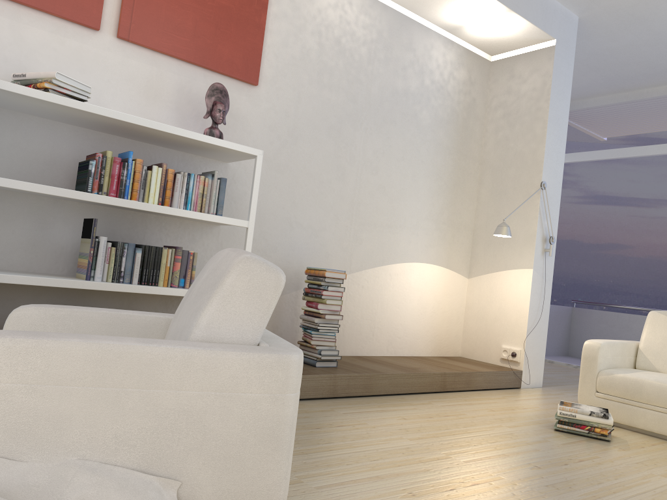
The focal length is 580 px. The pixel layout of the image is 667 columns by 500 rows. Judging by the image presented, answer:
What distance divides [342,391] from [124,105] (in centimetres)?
232

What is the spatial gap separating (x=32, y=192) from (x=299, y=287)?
2024 millimetres

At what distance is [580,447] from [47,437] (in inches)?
115

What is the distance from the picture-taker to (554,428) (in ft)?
12.0

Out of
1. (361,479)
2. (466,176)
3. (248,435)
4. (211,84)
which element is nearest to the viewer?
(248,435)

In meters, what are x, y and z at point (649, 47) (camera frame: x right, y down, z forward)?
(3.31, -2.13, 6.06)

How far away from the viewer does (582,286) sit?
11.2 metres

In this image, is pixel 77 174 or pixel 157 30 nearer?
pixel 77 174

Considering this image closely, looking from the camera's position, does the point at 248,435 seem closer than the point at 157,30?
Yes

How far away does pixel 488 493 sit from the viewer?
235 centimetres

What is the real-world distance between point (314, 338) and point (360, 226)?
3.88ft

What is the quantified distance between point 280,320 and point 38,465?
3.03 meters

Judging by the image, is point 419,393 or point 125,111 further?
point 419,393

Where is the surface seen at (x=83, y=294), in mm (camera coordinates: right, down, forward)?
(-1509, 270, 3489)

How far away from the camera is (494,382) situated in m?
4.96

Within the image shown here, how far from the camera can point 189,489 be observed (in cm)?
149

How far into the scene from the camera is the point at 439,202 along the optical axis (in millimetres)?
5489

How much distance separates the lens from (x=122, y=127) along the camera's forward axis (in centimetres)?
333

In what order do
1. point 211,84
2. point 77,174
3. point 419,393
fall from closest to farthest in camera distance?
point 77,174 < point 211,84 < point 419,393

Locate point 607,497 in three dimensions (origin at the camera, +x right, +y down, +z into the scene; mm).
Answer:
(1174, 1062, 2476)

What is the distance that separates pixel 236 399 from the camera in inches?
60.6

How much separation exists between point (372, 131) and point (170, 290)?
2375 mm

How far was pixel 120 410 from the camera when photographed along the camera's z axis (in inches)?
56.7
